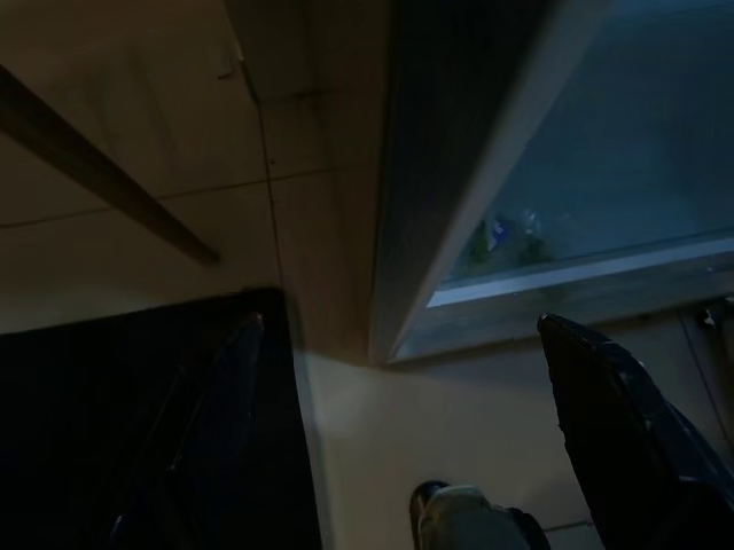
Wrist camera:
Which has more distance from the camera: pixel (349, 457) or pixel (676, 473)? Pixel (349, 457), by depth.
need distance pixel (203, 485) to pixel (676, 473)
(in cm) approx 7.0 centimeters
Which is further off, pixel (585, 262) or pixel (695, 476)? Pixel (585, 262), by depth.
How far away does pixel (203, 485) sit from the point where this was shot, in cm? It's roughly 7.2 centimeters from the lens.
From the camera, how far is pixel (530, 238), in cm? Close to 57.0 centimeters.
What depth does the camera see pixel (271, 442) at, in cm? It's roughly 62.0 centimeters from the lens.
